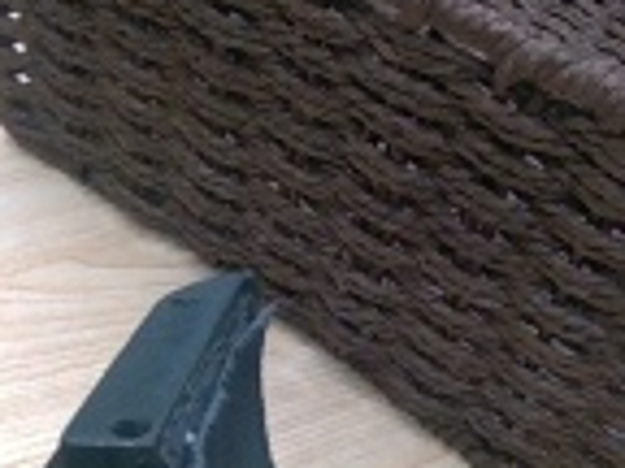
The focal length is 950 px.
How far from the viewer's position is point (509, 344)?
219 mm

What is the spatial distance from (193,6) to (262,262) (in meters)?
0.071

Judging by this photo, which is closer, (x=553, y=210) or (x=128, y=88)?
(x=553, y=210)

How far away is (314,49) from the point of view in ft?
0.709

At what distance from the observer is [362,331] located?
25.0 centimetres

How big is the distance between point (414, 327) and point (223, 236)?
6.5 centimetres

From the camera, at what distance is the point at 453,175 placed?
0.208 m

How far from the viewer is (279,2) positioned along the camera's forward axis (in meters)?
0.217

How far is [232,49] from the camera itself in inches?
9.17

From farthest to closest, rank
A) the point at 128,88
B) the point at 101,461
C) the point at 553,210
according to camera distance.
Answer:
the point at 128,88, the point at 553,210, the point at 101,461

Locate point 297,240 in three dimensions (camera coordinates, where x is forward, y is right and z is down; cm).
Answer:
(25.0, -0.3, 0.2)

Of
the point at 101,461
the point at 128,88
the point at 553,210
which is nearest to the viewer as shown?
the point at 101,461

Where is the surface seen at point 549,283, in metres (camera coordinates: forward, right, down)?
(0.205, 0.053, 0.011)

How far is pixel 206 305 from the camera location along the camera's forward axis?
9.3cm

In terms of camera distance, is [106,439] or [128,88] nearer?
[106,439]

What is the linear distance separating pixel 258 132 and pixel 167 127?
34 mm

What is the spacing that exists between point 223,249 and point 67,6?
0.078 m

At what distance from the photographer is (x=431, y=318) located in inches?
9.13

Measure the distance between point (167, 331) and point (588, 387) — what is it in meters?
0.147

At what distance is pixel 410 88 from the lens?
0.204 m

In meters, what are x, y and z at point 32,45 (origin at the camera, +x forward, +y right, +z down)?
(0.283, -0.080, -0.054)

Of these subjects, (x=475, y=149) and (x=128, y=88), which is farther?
(x=128, y=88)

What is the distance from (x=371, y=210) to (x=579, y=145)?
0.059 meters
